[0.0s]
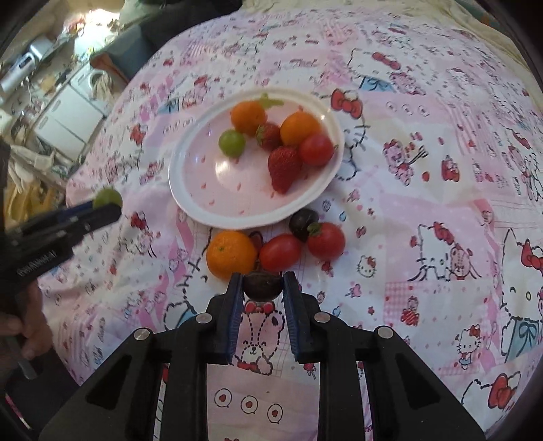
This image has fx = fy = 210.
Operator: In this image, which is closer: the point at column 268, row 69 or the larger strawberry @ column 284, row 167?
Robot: The nearer to the camera, of the point at column 268, row 69 and the larger strawberry @ column 284, row 167, is the larger strawberry @ column 284, row 167.
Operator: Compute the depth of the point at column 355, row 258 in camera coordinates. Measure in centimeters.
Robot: Relative to the camera, the point at column 355, row 258 sits at a depth of 15.8 centimeters.
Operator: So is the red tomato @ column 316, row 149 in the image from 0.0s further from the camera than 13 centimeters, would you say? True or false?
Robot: True.
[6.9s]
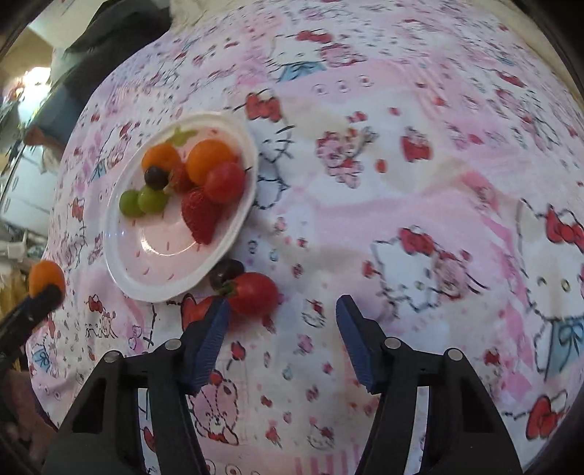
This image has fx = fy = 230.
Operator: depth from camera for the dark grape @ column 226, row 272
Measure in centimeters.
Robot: From the lens, the dark grape @ column 226, row 272 is about 14.6 centimeters away.
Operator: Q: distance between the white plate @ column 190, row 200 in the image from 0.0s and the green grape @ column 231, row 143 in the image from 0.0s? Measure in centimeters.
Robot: Straight-line distance, the white plate @ column 190, row 200 in the image from 0.0s to the green grape @ column 231, row 143 in the image from 0.0s: 7.8 centimeters.
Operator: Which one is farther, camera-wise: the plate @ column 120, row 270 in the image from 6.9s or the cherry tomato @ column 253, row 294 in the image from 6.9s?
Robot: Between the plate @ column 120, row 270 in the image from 6.9s and the cherry tomato @ column 253, row 294 in the image from 6.9s, the more distant from the lens is the plate.
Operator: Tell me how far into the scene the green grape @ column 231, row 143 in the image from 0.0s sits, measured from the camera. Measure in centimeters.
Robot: Relative to the camera, the green grape @ column 231, row 143 in the image from 0.0s sits at a depth of 22.0 centimeters.
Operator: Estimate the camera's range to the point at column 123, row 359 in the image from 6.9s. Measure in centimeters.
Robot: Measured from the camera, the point at column 123, row 359 in the image from 6.9s is 6.2 centimeters away.
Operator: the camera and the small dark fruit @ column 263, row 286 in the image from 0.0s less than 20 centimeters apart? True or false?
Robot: True.
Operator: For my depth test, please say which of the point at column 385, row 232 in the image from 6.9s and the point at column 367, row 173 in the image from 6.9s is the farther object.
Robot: Given the point at column 385, row 232 in the image from 6.9s and the point at column 367, row 173 in the image from 6.9s, the farther one from the lens is the point at column 367, row 173 in the image from 6.9s.
